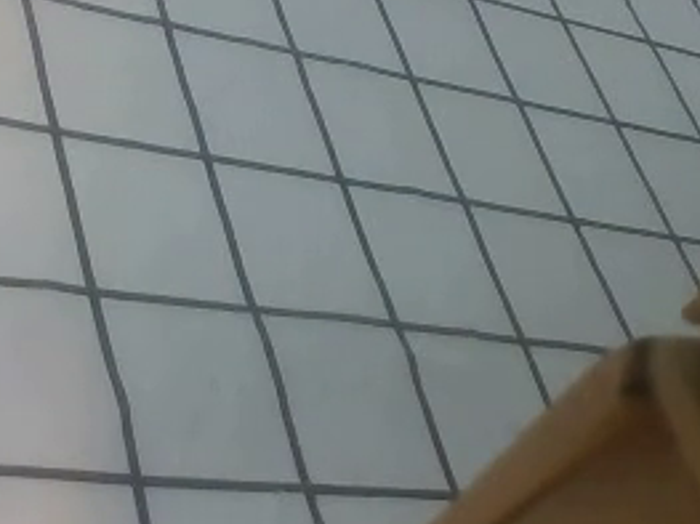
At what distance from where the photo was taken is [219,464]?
0.353m

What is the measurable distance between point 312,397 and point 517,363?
0.239 feet

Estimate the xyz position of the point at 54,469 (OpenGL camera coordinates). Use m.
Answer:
(-0.060, -0.043, -0.330)

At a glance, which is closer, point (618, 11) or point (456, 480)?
point (456, 480)

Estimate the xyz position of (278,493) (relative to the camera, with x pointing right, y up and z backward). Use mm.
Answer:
(-16, -51, -356)

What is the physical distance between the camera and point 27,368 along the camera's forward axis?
1.131ft

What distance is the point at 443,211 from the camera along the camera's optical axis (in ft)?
1.531

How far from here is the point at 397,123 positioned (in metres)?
0.486

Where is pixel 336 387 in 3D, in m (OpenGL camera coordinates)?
(-0.003, -0.030, -0.390)

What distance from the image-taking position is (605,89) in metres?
0.567

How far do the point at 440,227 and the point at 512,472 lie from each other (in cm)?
27.0

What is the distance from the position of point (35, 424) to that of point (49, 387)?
0.037 feet

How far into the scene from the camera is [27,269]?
36.5 cm

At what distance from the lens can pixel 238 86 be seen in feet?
1.500

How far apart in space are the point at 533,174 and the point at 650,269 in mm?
47

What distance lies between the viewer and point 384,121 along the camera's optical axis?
19.05 inches

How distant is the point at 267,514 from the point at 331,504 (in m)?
0.018

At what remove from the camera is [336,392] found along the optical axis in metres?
0.389
